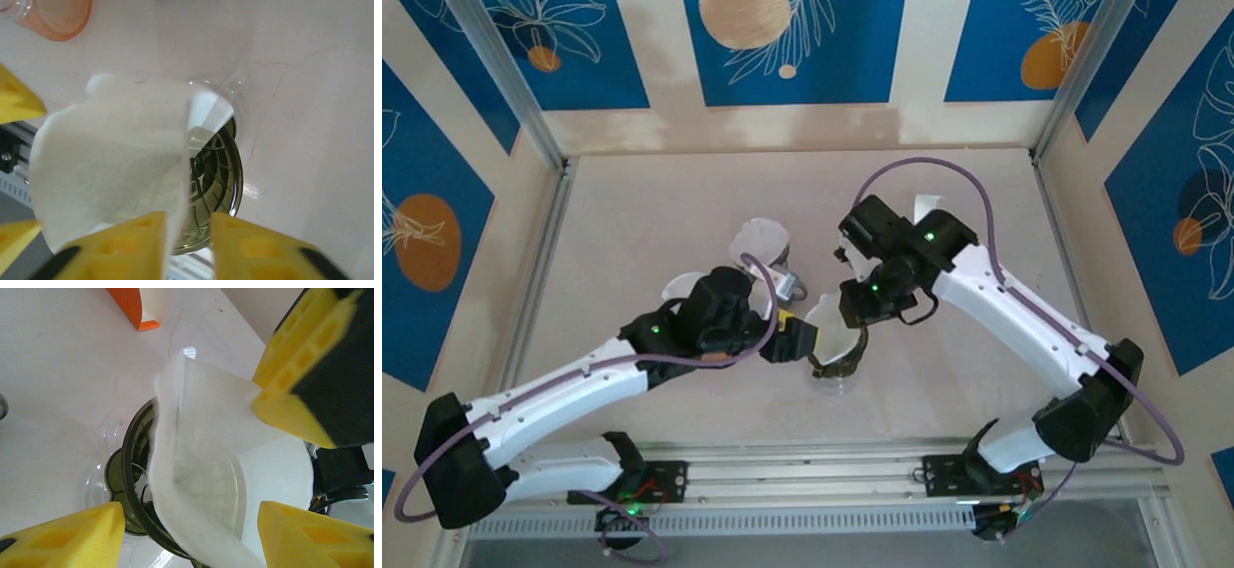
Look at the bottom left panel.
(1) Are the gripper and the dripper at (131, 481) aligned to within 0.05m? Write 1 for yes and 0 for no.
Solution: 1
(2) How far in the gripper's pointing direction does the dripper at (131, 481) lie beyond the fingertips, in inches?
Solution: 1.0
